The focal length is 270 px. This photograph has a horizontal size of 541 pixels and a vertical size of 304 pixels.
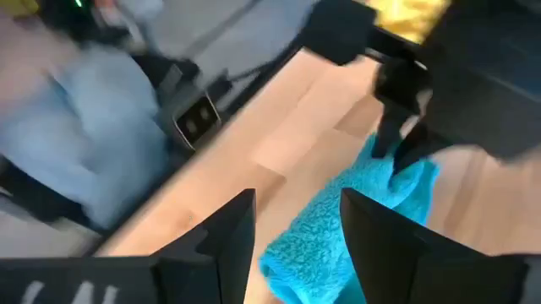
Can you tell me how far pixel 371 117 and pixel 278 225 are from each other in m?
0.143

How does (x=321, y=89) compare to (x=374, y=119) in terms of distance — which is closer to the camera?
(x=374, y=119)

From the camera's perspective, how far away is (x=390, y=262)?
69mm

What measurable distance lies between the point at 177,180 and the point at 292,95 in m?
0.155

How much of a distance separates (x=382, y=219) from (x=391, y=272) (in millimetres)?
14

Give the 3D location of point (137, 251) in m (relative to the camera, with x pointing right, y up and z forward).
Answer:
(-0.112, -0.082, 0.227)

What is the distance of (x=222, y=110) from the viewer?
296 millimetres

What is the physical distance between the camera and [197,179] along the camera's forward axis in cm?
26.3

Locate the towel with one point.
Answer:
(325, 241)

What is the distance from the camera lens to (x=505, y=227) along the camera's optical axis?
0.618 ft

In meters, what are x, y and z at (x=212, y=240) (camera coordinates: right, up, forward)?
(-0.014, -0.021, 0.065)

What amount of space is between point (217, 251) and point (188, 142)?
21.2cm

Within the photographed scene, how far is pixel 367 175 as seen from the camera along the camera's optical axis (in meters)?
0.190

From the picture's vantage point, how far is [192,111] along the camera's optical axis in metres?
0.251

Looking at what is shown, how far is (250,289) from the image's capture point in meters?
0.193

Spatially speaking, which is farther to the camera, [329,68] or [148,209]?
[329,68]

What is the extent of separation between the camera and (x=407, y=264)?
62 millimetres

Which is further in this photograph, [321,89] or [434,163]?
[321,89]
